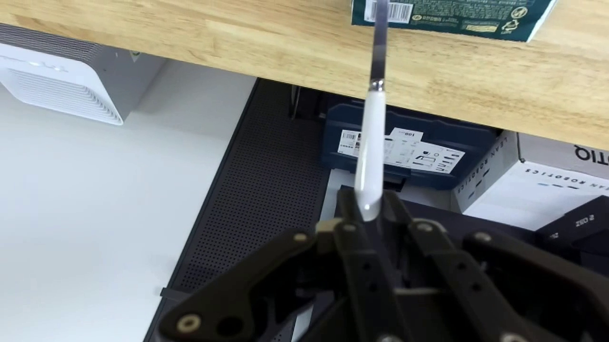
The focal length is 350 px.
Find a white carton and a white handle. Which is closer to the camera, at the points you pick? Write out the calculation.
White carton: at (538, 176), depth ≈ 70.7 cm
White handle: at (368, 171), depth ≈ 15.5 cm
Compare the depths: 15.5 < 70.7
Closer to the camera: white handle
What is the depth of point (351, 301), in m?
0.083
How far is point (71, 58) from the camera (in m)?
0.809
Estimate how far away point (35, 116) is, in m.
1.035
